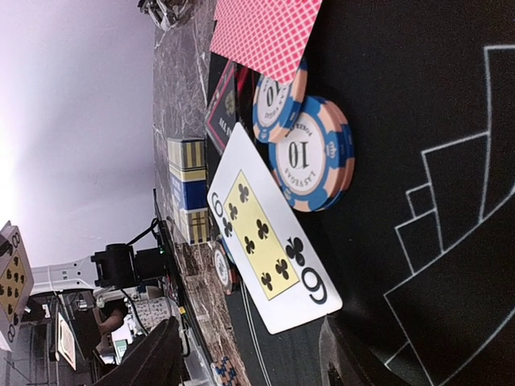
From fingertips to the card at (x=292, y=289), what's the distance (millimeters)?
25

